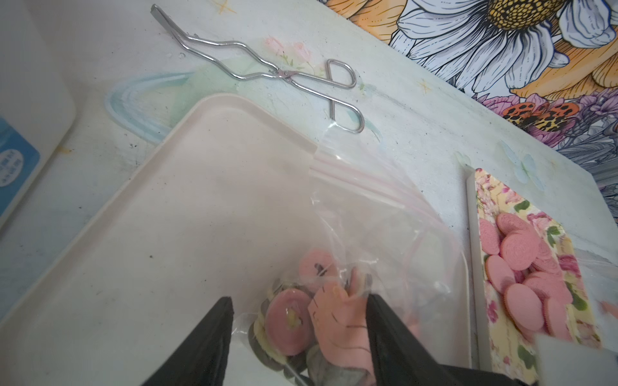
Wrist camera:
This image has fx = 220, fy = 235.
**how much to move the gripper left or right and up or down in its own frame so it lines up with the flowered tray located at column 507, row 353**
Right 0.213 meters and down 0.158 meters.

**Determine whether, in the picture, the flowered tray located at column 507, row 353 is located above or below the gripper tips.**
Below.

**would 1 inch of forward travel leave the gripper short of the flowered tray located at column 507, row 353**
Yes.

